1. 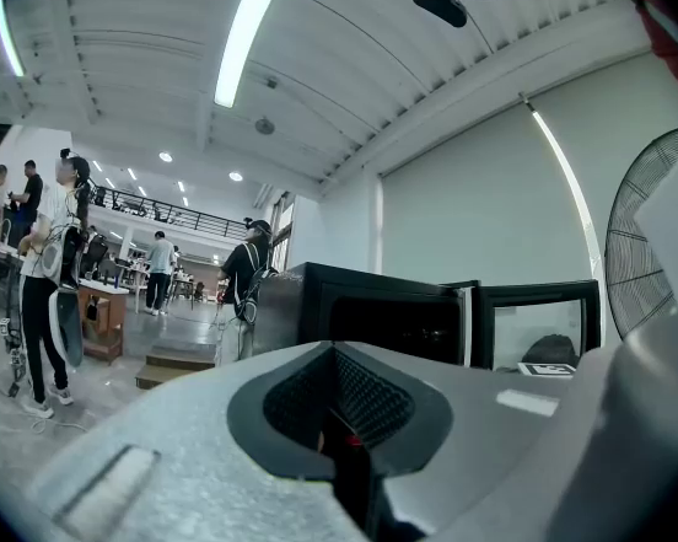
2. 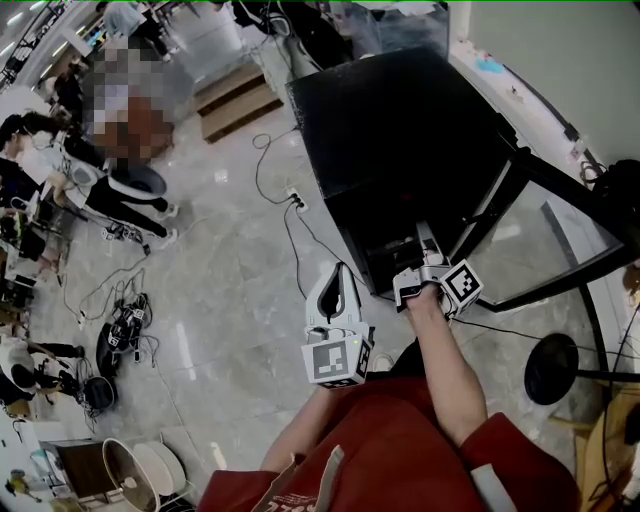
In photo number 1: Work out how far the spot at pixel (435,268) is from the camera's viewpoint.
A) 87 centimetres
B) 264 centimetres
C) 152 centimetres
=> C)
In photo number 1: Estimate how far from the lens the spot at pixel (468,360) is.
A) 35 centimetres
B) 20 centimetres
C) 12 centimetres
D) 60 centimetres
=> A)
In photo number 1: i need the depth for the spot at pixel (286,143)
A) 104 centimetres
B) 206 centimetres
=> B)
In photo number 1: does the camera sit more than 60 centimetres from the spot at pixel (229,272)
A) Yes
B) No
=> A)
